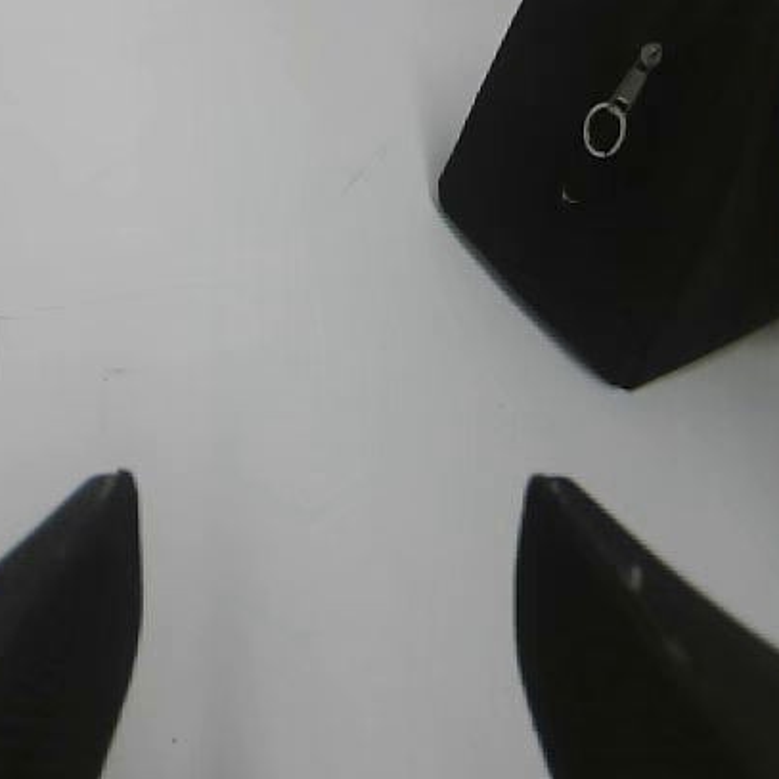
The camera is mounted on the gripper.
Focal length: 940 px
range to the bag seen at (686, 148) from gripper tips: 28 centimeters
